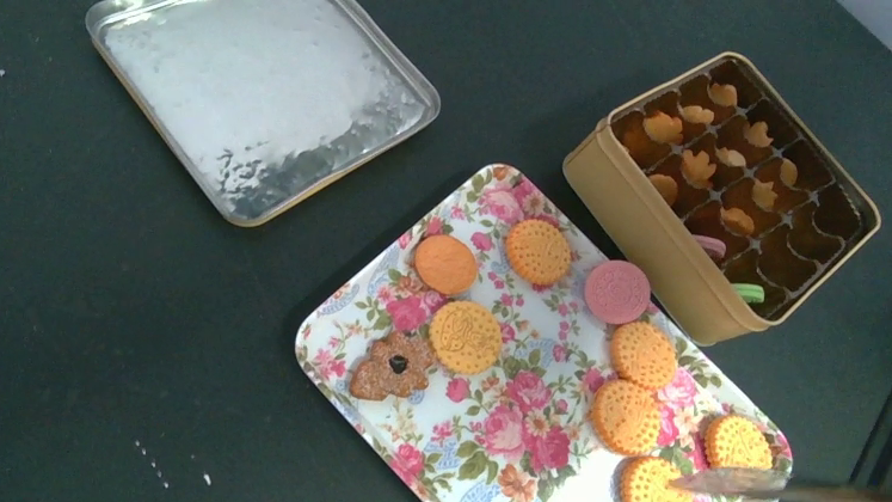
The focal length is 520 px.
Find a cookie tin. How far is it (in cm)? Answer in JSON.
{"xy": [819, 221], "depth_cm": 40.3}
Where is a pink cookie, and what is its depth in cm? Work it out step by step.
Location: (615, 292)
Endpoints: (584, 292), (650, 292)
Size in pixels = 650 − 584 = 66 px
Actual size ≈ 4.6 cm
Depth = focal length × actual size ÷ size in pixels = 520 × 4.6 ÷ 66 = 36.2 cm
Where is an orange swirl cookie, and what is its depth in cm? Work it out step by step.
Location: (465, 331)
Endpoints: (449, 303), (482, 370)
Size in pixels = √((482 − 449)² + (370 − 303)²) = 75 px
Actual size ≈ 4.7 cm
Depth = focal length × actual size ÷ size in pixels = 520 × 4.7 ÷ 75 = 32.6 cm
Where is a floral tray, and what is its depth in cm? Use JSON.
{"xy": [488, 445], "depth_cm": 31.5}
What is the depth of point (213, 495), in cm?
27.3
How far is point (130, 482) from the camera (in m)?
0.27
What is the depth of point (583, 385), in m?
0.34
